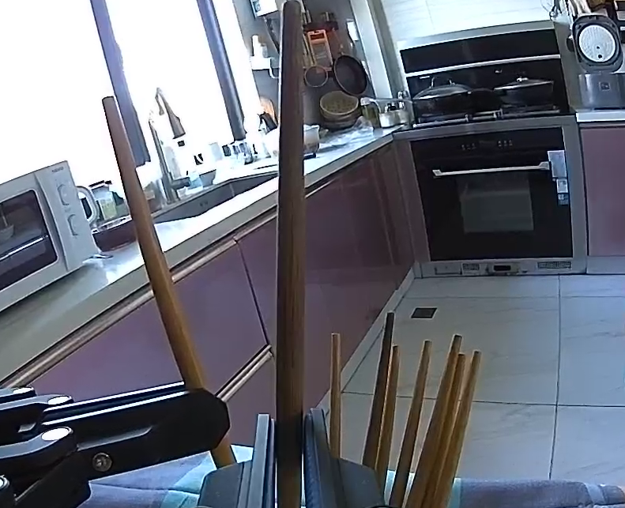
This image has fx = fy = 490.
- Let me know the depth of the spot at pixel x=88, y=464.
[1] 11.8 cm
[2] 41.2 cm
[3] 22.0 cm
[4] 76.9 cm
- 1
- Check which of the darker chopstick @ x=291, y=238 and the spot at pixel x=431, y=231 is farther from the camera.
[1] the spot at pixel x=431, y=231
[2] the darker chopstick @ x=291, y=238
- 1
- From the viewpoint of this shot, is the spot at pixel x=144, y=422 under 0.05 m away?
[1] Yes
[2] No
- 2
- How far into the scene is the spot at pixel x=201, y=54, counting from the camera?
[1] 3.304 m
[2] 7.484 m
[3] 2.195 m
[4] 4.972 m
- 3
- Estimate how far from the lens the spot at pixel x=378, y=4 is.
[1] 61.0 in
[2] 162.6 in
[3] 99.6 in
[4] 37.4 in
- 3
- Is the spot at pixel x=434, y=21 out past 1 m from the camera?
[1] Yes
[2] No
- 1
